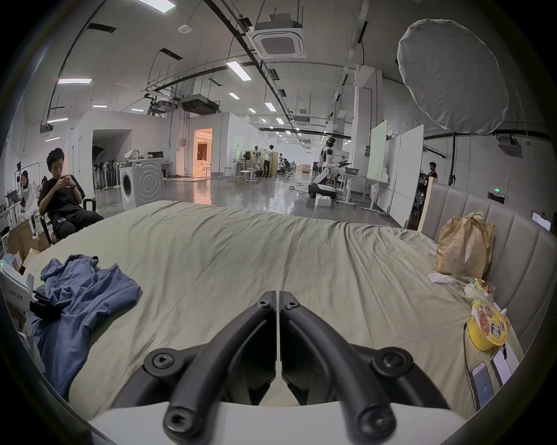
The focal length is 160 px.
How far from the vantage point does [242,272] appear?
1.413ft

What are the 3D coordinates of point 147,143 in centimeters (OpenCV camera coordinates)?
(-542.3, -327.1, 488.3)

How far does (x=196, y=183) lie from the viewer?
5.162 m

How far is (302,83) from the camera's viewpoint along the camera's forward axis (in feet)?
16.589

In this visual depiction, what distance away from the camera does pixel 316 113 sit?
20.488ft

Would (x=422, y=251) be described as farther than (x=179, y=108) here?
No

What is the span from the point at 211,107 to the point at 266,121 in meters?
2.616

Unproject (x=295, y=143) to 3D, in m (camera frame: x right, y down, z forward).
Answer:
(0.714, -3.377, 6.518)

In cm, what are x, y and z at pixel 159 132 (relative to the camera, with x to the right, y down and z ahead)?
(-523.4, -398.2, 528.0)

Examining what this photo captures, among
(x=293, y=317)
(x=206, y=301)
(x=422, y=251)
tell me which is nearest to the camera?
(x=293, y=317)

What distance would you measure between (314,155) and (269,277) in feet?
22.677

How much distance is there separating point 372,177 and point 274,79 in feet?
18.469

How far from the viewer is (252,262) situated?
1.588 feet

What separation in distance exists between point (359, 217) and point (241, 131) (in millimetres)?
6556

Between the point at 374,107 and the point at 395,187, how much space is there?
381.8 cm

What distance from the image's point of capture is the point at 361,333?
260 millimetres

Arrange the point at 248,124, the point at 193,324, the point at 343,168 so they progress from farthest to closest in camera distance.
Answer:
the point at 248,124 → the point at 343,168 → the point at 193,324

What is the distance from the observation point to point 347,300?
0.352 metres

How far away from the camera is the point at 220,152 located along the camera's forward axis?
6.380 m

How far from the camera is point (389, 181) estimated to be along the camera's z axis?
120.31 inches

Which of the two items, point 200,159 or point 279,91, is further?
point 200,159

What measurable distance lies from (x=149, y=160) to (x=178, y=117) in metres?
5.582
